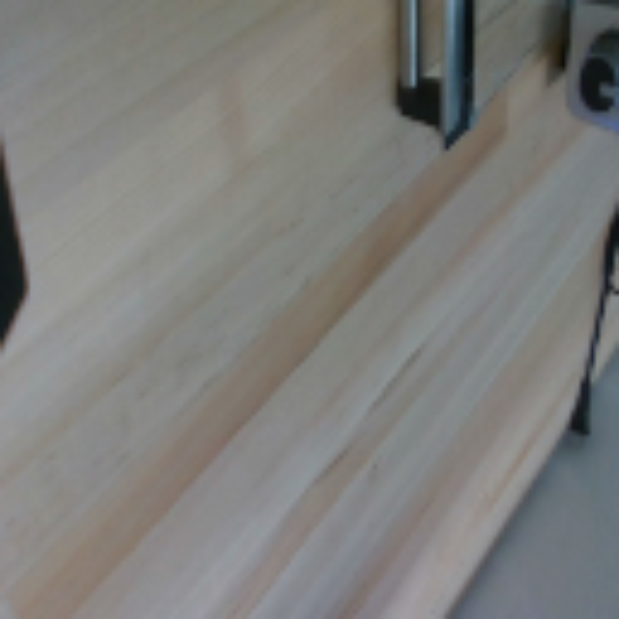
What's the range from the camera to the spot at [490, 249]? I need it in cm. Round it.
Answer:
50
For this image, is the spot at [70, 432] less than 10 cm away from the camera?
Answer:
No.
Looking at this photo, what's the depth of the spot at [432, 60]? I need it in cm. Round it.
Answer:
37
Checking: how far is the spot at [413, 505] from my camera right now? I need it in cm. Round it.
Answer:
53
